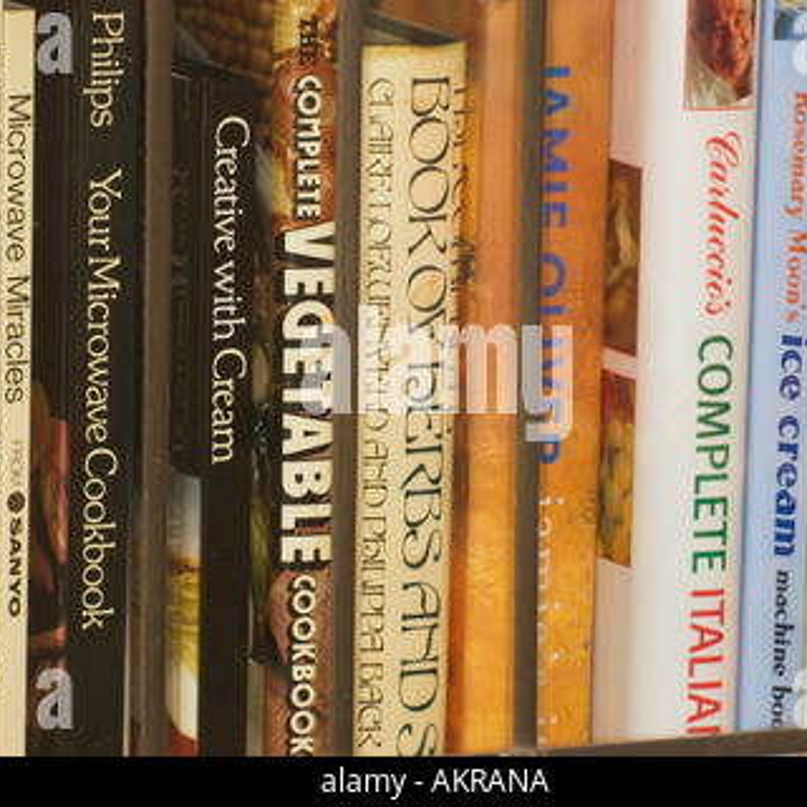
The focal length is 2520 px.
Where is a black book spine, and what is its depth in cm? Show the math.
Location: (210, 402)
Opposite edges: (210, 69), (215, 755)
Size in pixels = sqrt((215 - 210)^2 + (755 - 69)^2) = 686 px
Physical size ≈ 20.8 cm
Distance = focal length * physical size / size in pixels = 2520 * 20.8 / 686 = 76.4 cm
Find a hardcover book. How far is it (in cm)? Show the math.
Location: (404, 384)
Opposite edges: (399, 752), (409, 26)
Size in pixels = sqrt((409 - 399)^2 + (752 - 26)^2) = 726 px
Physical size ≈ 22.5 cm
Distance = focal length * physical size / size in pixels = 2520 * 22.5 / 726 = 78.1 cm
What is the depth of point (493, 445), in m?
0.790
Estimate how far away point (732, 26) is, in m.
0.789
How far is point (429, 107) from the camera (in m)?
0.772
